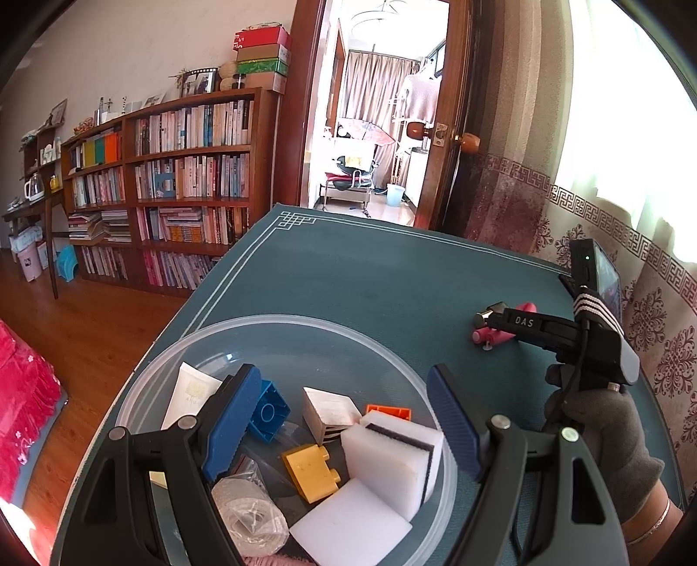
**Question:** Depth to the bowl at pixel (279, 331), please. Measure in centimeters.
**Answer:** About 21.2 cm.

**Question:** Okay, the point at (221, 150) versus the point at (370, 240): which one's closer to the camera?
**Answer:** The point at (370, 240).

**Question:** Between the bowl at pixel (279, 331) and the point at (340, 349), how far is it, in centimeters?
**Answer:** About 5.2 cm.

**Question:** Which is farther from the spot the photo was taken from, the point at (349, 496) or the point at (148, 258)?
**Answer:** The point at (148, 258).

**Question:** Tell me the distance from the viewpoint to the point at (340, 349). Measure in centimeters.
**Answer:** About 21.1 cm.

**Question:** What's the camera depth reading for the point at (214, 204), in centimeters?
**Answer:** About 108.0 cm.

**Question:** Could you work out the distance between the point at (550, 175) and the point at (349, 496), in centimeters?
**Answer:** About 81.8 cm.

